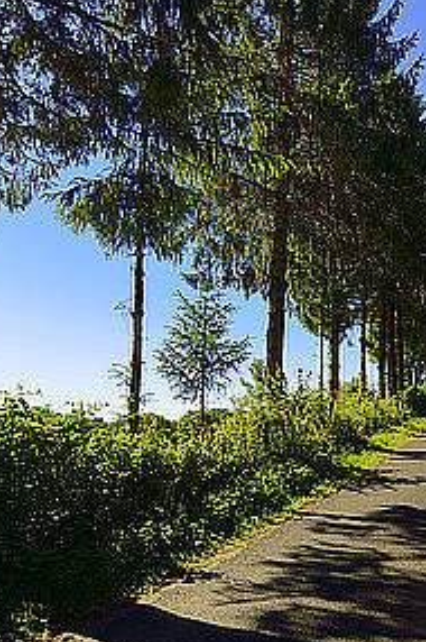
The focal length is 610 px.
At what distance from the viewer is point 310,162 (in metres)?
17.2

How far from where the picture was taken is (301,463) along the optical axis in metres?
12.7

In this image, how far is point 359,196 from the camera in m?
18.5

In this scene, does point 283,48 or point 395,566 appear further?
point 283,48

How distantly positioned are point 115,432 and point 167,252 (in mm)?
3792

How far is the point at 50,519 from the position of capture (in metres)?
6.22

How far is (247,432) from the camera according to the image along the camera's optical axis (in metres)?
12.1

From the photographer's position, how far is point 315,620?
502 centimetres

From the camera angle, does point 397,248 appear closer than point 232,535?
No

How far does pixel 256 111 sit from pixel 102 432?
5401 mm

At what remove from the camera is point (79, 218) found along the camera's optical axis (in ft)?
35.6

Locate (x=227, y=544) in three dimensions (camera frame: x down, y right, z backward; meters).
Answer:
(2.91, 0.20, -7.65)

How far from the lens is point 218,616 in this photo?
5142 millimetres

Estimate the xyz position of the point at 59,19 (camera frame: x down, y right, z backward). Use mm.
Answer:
(-3610, -1823, -8234)

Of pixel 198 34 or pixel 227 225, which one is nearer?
pixel 198 34

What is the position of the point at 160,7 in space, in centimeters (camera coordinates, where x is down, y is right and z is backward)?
(-330, -52, -714)

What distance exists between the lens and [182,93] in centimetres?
784

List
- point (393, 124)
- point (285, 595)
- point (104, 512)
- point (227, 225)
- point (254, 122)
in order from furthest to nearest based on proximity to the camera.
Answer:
point (393, 124) → point (227, 225) → point (254, 122) → point (104, 512) → point (285, 595)

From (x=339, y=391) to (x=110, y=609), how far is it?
18.8m

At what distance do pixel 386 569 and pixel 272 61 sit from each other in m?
14.1

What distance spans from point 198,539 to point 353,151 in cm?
1202

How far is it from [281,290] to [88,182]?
7.90 m

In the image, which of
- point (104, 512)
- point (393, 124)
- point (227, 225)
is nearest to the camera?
point (104, 512)
